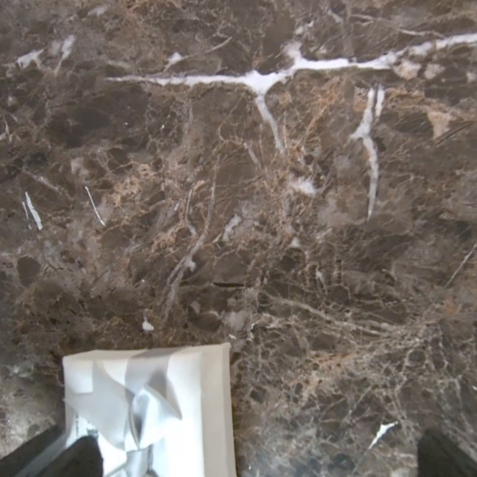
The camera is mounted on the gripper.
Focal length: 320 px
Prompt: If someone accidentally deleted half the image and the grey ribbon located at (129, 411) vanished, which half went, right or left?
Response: Left.

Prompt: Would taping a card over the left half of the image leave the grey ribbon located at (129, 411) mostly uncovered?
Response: No.

